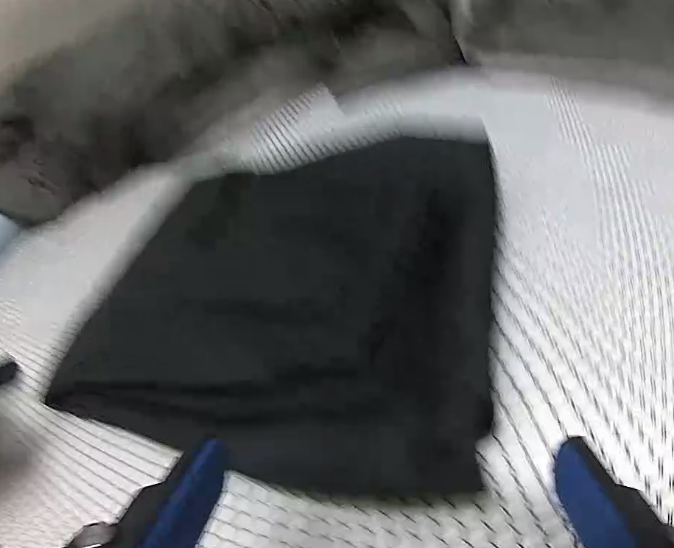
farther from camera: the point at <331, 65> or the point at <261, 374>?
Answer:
point at <331, 65>
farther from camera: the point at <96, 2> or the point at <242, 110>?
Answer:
point at <96, 2>
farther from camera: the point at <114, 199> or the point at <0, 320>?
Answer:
point at <114, 199>
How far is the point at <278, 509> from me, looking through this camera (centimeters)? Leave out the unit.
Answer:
20.3
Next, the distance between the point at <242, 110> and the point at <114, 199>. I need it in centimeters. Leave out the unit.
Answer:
26.0
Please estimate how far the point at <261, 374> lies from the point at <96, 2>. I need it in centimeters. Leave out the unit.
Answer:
206.2
